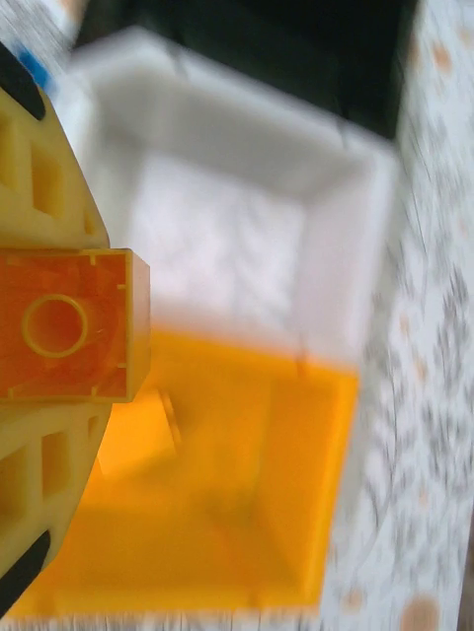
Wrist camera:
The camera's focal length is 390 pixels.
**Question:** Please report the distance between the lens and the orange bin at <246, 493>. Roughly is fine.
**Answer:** approx. 25 cm

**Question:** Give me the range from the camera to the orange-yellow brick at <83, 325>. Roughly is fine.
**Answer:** approx. 8 cm

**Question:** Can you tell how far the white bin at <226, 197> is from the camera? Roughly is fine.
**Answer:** approx. 26 cm

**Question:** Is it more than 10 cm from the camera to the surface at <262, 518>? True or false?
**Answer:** true

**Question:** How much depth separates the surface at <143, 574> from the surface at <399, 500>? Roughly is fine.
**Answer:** approx. 12 cm

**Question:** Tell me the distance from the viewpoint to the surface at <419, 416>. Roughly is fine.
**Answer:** approx. 31 cm

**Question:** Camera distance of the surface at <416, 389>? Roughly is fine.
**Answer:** approx. 30 cm

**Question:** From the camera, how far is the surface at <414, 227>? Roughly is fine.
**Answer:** approx. 31 cm

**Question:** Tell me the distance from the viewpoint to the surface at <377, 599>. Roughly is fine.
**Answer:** approx. 29 cm

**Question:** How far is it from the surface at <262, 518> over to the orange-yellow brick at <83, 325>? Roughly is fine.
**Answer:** approx. 20 cm

